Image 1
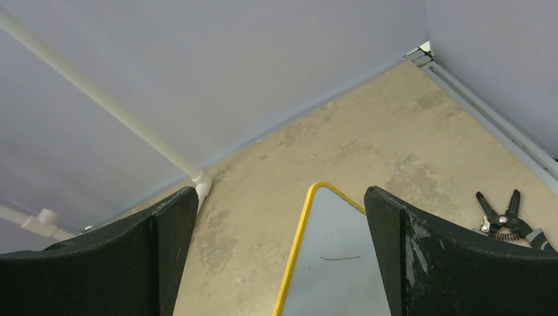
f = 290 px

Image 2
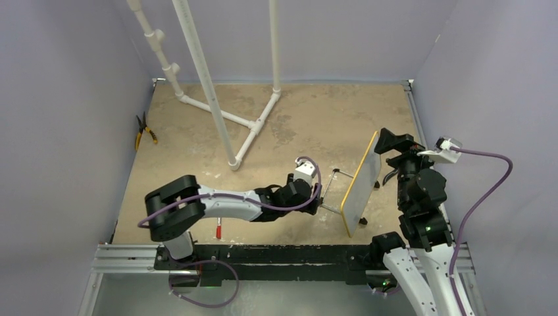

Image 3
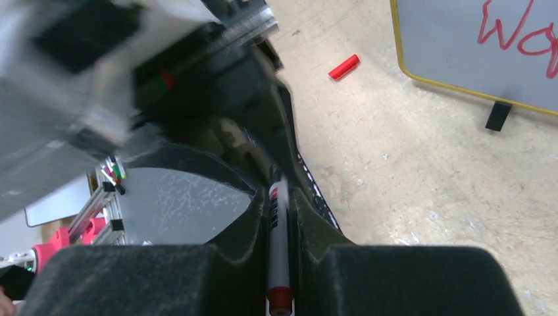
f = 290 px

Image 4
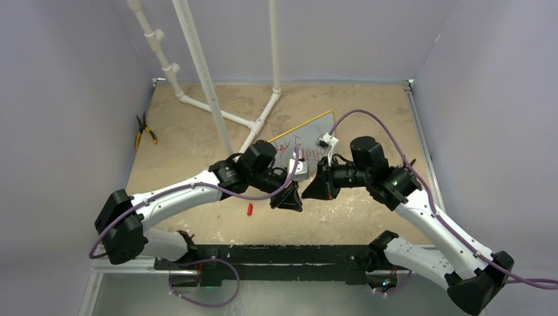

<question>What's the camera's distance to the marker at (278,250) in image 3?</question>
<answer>Estimated at 0.102 meters.</answer>
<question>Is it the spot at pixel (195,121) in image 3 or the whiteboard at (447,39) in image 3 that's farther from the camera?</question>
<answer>The whiteboard at (447,39) in image 3, by depth.</answer>
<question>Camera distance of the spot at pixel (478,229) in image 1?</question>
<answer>0.369 meters from the camera.</answer>
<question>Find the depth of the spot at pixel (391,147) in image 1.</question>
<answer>Maybe 0.524 meters.</answer>
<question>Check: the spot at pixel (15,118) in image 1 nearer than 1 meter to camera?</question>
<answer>yes</answer>
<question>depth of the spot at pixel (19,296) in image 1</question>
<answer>I'd say 0.052 meters.</answer>
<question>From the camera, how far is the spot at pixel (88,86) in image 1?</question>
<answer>The spot at pixel (88,86) in image 1 sits about 0.503 meters away.</answer>
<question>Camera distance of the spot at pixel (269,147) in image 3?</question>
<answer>Approximately 0.144 meters.</answer>
